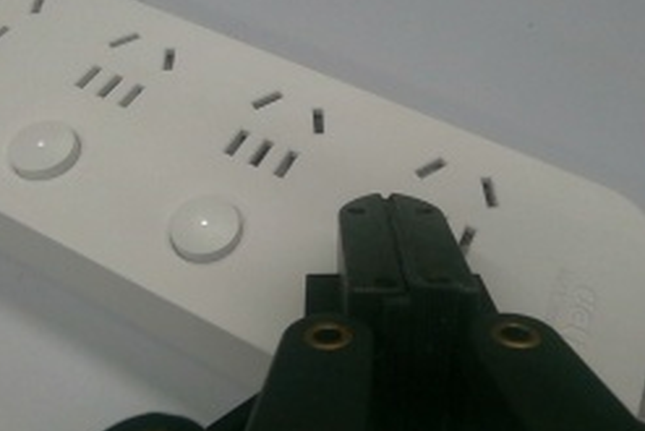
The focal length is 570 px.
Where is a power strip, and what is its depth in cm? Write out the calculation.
Pixel: (134, 150)
Opposite edges: (170, 341), (281, 61)
Span in the image = √((281 - 170)² + (341 - 61)²) = 301 px
Actual span ≈ 7.1 cm
Depth = focal length × actual span / span in the image = 570 × 7.1 / 301 = 13.4 cm
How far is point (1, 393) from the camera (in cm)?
12.6
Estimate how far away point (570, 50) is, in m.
0.19
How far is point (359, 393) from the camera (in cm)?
6.1
